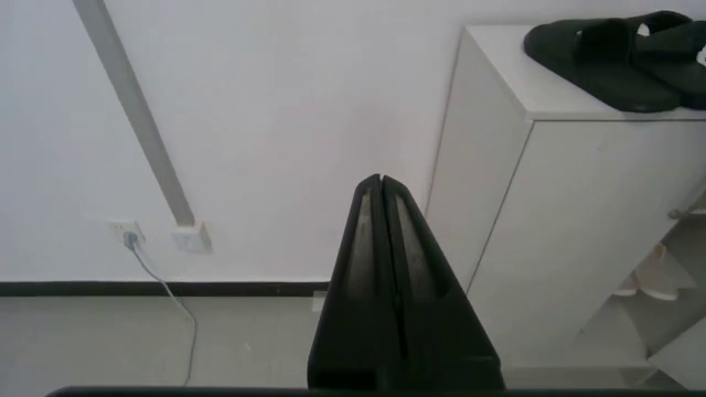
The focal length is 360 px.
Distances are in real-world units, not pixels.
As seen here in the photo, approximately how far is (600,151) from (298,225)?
58.7cm

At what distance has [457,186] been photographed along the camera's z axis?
0.55 metres

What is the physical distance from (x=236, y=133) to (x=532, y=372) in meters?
0.81

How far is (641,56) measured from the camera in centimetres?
36.0

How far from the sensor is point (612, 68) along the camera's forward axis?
357 mm

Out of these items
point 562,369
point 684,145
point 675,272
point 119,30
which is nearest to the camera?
point 684,145

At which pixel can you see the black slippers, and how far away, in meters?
[618, 50], 0.362 meters

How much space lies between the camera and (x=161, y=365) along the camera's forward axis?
2.811 ft

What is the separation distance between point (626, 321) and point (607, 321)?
0.137 feet

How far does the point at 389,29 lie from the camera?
0.52 meters

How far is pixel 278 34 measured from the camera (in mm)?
522

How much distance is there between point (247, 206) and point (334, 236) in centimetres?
20.1

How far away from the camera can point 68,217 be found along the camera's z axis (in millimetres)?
785

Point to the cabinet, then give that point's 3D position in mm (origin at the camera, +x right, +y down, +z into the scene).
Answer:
(484, 165), at (162, -45, 436)

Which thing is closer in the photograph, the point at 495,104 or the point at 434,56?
the point at 495,104

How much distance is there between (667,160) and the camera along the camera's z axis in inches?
13.87

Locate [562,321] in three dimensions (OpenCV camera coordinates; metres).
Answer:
(0.348, 0.194, 0.592)

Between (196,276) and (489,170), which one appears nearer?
(489,170)

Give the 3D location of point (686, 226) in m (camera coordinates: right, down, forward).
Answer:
(0.621, 0.043, 0.663)
